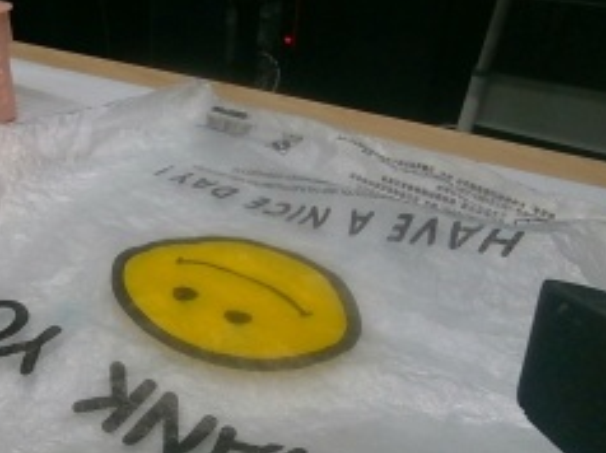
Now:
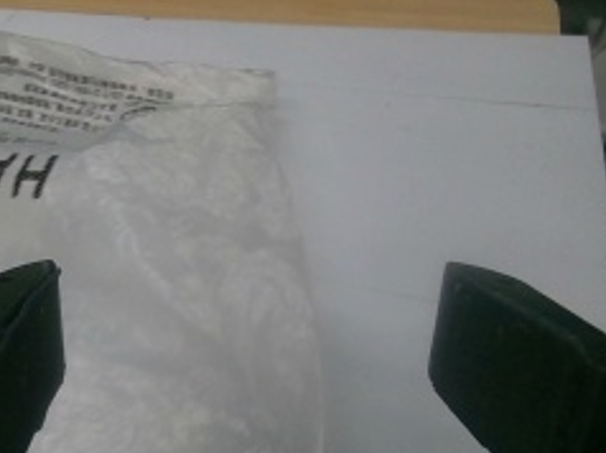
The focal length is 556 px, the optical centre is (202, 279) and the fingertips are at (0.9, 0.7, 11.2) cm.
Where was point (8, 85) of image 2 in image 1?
[422, 183]
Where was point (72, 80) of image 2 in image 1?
[476, 190]
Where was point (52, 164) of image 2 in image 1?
[519, 236]
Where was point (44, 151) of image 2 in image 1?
[507, 227]
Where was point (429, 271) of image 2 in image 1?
out of view
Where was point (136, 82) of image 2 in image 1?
[526, 201]
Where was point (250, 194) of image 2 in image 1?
out of view
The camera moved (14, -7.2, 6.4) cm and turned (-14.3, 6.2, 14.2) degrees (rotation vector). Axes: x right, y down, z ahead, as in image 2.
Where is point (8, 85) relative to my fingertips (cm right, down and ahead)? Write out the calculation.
Same point in image 1: (422, 183)
Lens distortion: small
Corrected for the turn = (422, 183) rotated by (14.3, -6.2, -14.2) degrees = (322, -10)
Shift in x = 322 - 8 = 314 px
Pixels from centre = 322 - 202 = 120 px
Depth = (focal length * move right - pixels from centre * move ahead) / shift = (556 * 14 - 120 * 6.4) / 314 = (7784 - 768) / 314 = 7016 / 314 = 22.3 cm
Right of the camera = (x - centre x) * depth / focal length = (8 - 202) * 22.3 / 556 = -7.8 cm
Down from the camera = (y - centre y) * depth / focal length = (85 - 279) * 22.3 / 556 = -7.8 cm
Offset = (right, down, depth) - fingertips = (-7.8, -7.8, 22.3) - (0.9, 0.7, 11.2) = (-8.7, -8.5, 11.1) cm
Would closing now pinch that exact spot? no
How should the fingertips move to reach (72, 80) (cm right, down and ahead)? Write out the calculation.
Same point in image 1: (476, 190)
Lens distortion: small
Corrected for the turn = (476, 190) rotated by (14.3, -6.2, -14.2) degrees = (377, -15)
Shift in x = 377 - 72 = 305 px
Pixels from centre = 377 - 202 = 175 px
Depth = (focal length * move right - pixels from centre * move ahead) / shift = (556 * 14 - 175 * 6.4) / 305 = (7784 - 1120) / 305 = 6664 / 305 = 21.8 cm
Right of the camera = (x - centre x) * depth / focal length = (72 - 202) * 21.8 / 556 = -5.1 cm
Down from the camera = (y - centre y) * depth / focal length = (80 - 279) * 21.8 / 556 = -7.8 cm
Offset = (right, down, depth) - fingertips = (-5.1, -7.8, 21.8) - (0.9, 0.7, 11.2) = (-6.0, -8.5, 10.6) cm
Would closing now pinch that exact spot? no
